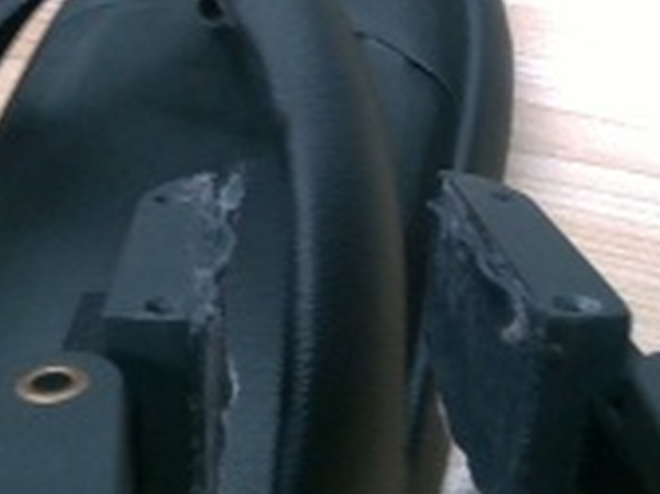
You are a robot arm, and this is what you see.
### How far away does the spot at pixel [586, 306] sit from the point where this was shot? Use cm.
7.5cm

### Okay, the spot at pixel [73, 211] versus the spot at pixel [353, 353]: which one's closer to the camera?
The spot at pixel [353, 353]

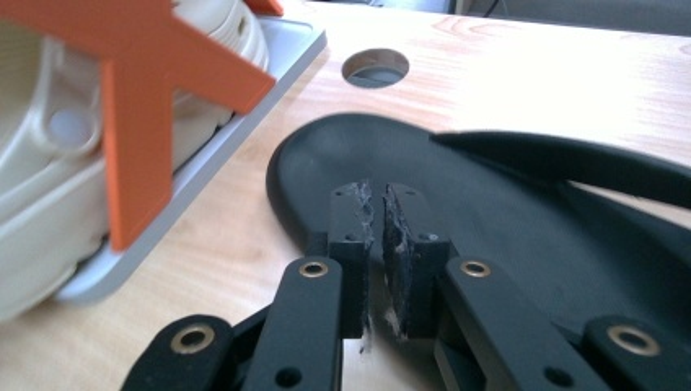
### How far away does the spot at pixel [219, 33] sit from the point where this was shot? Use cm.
20.6cm

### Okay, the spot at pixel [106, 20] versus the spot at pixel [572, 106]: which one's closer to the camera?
The spot at pixel [106, 20]

